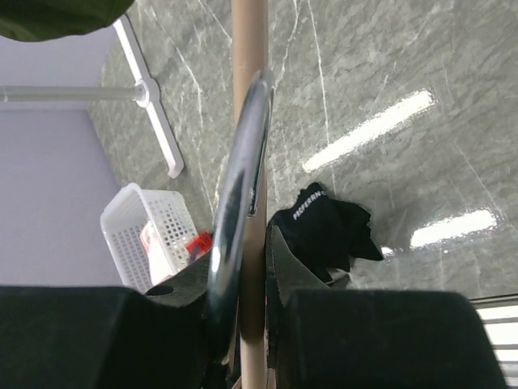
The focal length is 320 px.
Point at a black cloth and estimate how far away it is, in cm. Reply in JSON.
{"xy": [324, 230], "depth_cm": 42.4}
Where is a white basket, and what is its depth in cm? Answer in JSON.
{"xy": [135, 206], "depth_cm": 71.5}
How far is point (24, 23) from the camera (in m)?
0.346
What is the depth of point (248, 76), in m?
0.097
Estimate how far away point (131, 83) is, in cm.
72.2
